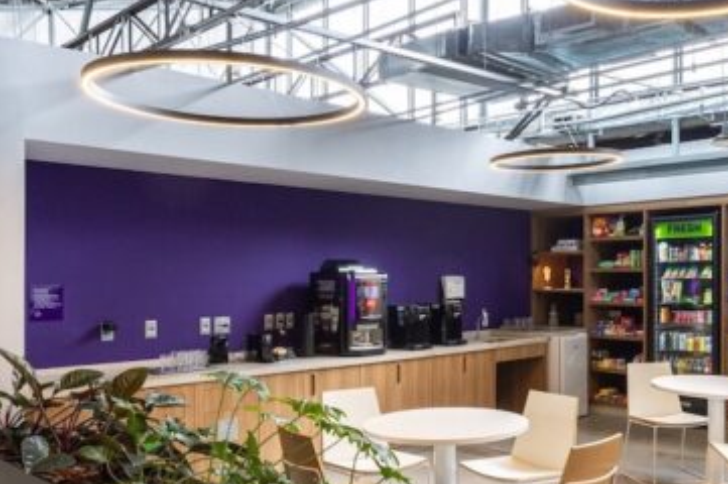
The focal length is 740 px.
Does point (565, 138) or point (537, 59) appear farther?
point (565, 138)

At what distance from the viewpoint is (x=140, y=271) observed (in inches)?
246

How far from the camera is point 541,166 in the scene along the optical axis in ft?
20.9

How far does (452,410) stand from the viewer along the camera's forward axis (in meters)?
4.51

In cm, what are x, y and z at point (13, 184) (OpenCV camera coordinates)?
(-214, -34, 476)

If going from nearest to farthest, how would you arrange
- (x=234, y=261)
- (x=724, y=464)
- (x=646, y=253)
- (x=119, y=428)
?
(x=119, y=428)
(x=724, y=464)
(x=234, y=261)
(x=646, y=253)

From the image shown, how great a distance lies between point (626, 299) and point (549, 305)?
1.26 metres

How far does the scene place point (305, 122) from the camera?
497cm

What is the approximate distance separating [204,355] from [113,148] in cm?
188

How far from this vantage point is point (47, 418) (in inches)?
147

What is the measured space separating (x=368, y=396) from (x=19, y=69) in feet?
10.0

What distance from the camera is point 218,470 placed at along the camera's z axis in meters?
2.93

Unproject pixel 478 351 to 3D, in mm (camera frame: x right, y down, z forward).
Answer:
(1225, 1168, 7673)

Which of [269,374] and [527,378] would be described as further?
[527,378]

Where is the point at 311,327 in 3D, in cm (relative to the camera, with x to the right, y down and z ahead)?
(-46, 80, 681)

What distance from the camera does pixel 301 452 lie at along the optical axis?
3.78 m

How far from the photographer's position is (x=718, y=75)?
6.88m

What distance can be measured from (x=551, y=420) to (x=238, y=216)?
139 inches

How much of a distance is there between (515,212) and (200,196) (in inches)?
172

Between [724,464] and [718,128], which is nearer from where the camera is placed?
[724,464]

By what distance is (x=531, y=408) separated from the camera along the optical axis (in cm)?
471

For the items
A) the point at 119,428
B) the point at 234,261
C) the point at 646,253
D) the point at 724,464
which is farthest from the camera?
the point at 646,253

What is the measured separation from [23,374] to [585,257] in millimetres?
6761
